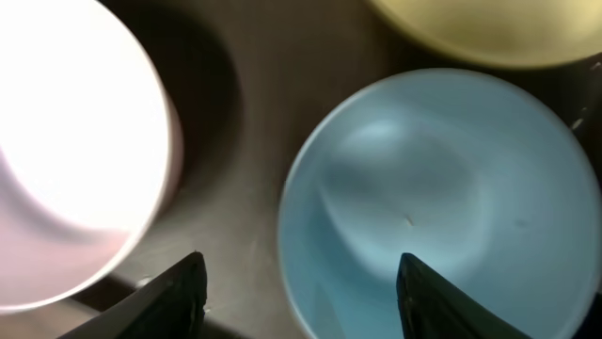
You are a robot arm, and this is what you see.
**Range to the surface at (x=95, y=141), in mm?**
143

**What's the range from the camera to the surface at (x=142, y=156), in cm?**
14.4

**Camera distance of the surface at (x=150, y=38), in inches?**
5.9

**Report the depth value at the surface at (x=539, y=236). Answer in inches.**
5.4

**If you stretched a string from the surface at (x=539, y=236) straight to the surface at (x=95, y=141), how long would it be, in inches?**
8.3

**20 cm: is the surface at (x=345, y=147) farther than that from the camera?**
Nope.

